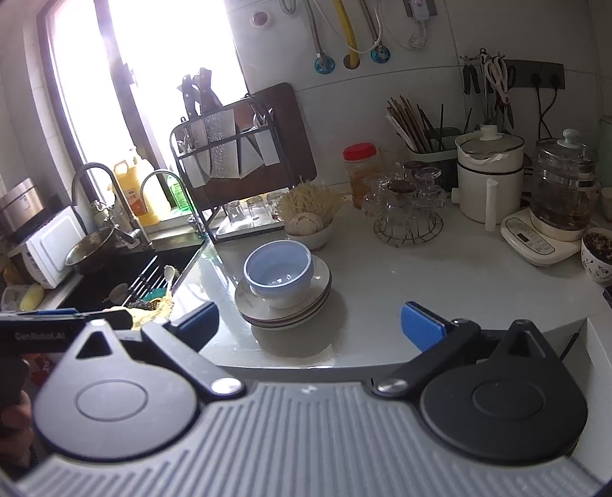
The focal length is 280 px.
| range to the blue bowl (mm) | 526 |
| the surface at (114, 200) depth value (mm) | 1088 |
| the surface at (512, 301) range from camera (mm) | 385 |
